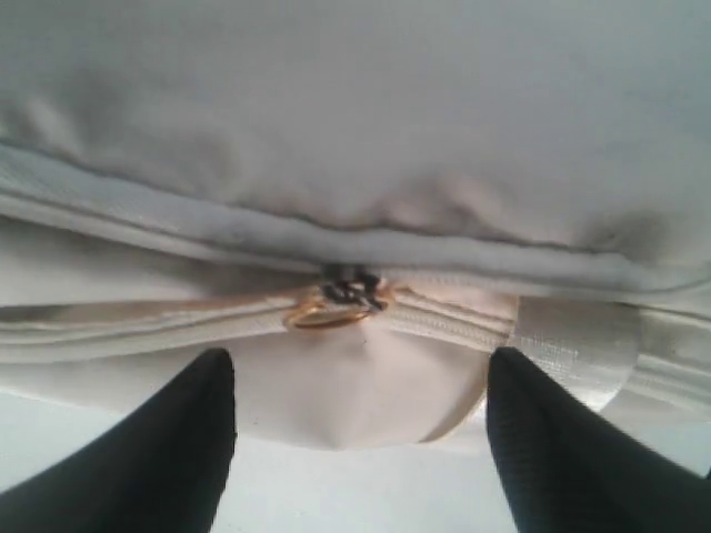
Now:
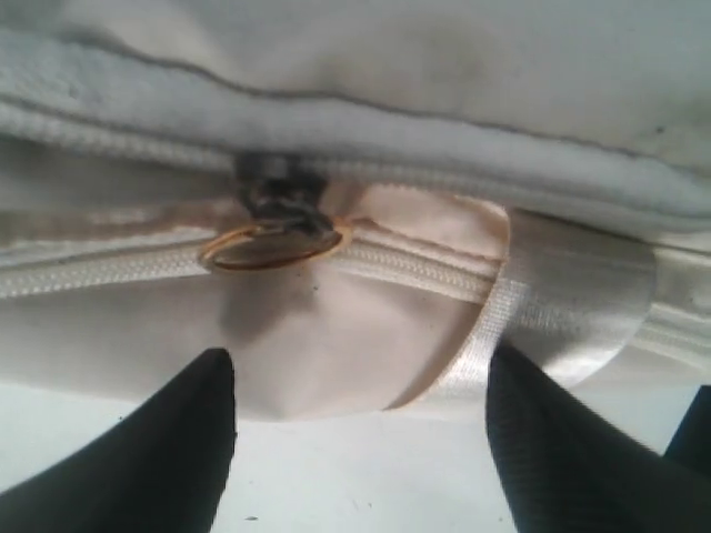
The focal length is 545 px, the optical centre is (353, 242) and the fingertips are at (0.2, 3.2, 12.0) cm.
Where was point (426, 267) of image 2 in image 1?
[453, 324]
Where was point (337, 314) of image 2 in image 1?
[381, 362]
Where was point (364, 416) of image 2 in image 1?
[405, 450]
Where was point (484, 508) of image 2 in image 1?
out of view
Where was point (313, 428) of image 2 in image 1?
[362, 461]
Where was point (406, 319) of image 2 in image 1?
[438, 366]
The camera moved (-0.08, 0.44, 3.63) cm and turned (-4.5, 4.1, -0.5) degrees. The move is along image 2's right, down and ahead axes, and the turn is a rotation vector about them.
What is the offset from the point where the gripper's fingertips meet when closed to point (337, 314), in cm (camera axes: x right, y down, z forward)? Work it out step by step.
In image 1: (381, 362)
Lens distortion: small
Without the rotation = (381, 362) rotated by (4.5, -4.1, 0.5) degrees = (341, 318)
Shift in x = 341 - 337 = 4 px, too small to triangulate
Estimated depth ≈ 12.5 cm
Right of the camera = (x - centre x) · depth / focal length = (337 - 353) · 12.5 / 545 = -0.4 cm
Down from the camera = (y - centre y) · depth / focal length = (314 - 242) · 12.5 / 545 = 1.7 cm
From the fingertips = (right, down, depth) - fingertips = (-0.4, 1.7, 12.5) - (0.2, 3.2, 12.0) = (-0.6, -1.5, 0.5) cm
Between the fingers? maybe
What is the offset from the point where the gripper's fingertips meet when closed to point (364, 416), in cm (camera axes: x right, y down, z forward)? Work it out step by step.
In image 1: (405, 450)
Lens distortion: small, but there's too little parallax to triangulate reliably
Estimated depth ≈ 28.0 cm
Right of the camera = (x - centre x) · depth / focal length = (364 - 353) · 28.0 / 545 = 0.6 cm
Down from the camera = (y - centre y) · depth / focal length = (416 - 242) · 28.0 / 545 = 8.9 cm
From the fingertips = (right, down, depth) - fingertips = (0.6, 8.9, 28.0) - (0.2, 3.2, 12.0) = (0.4, 5.7, 16.0) cm
Between the fingers? no
